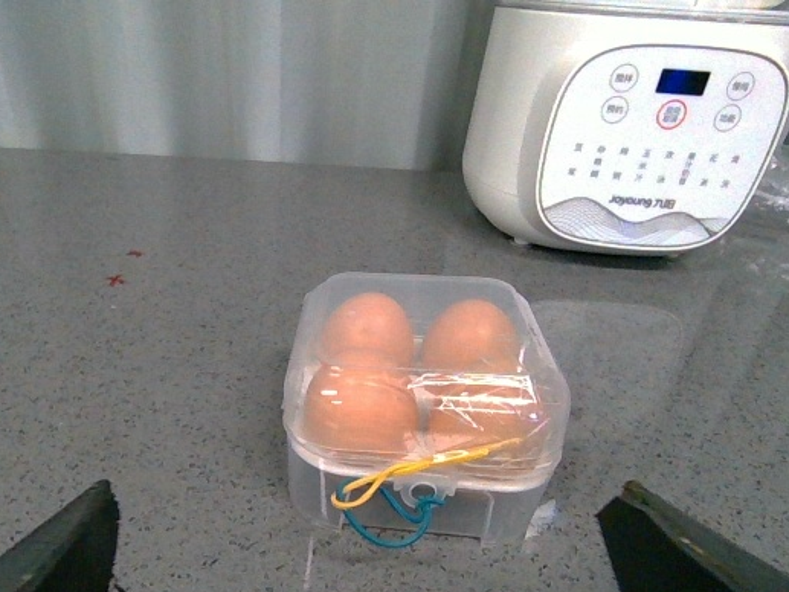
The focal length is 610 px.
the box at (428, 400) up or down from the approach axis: down
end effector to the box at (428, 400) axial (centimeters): 9.8
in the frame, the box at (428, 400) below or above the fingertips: above
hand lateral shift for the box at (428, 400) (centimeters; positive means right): 3.3
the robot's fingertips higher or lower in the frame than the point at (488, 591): higher
